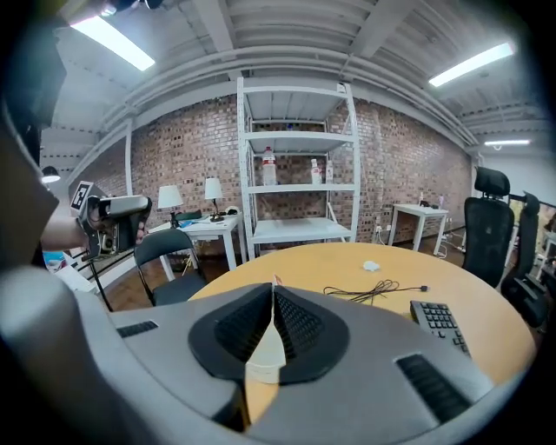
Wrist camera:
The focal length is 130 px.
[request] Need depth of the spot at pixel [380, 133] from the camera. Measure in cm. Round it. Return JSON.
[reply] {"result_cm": 134}
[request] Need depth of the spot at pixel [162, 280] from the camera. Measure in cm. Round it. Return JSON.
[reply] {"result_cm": 139}
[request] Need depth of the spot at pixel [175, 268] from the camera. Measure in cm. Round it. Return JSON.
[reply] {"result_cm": 154}
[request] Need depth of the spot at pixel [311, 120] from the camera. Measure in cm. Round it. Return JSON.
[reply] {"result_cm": 127}
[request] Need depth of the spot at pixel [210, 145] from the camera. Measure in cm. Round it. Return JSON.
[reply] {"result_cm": 139}
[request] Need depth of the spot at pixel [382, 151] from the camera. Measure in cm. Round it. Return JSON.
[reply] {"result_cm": 140}
